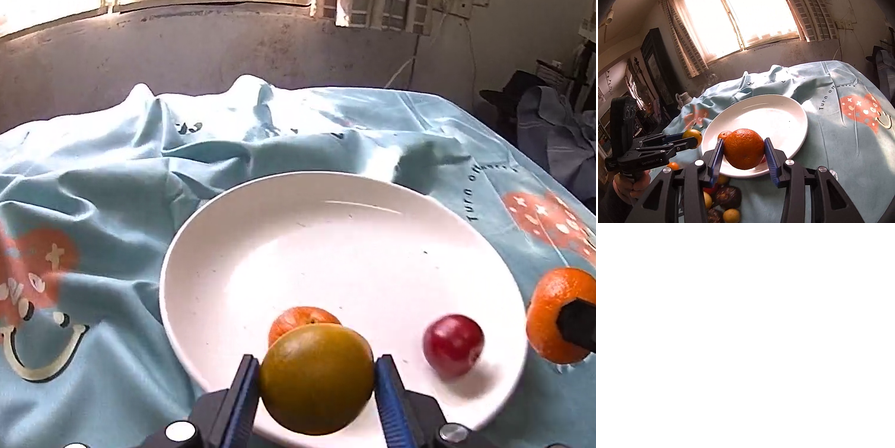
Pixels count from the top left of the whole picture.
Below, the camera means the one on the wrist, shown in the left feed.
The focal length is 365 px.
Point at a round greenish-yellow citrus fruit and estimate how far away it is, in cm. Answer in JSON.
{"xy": [317, 379], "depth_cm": 11.0}
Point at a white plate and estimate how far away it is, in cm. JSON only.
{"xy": [345, 244], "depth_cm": 30.3}
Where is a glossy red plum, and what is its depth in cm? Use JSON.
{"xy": [454, 345], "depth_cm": 20.4}
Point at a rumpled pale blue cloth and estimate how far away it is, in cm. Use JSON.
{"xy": [49, 178], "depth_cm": 25.9}
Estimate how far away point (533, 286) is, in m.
0.28
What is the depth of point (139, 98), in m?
0.46
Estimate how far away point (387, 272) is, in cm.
28.5
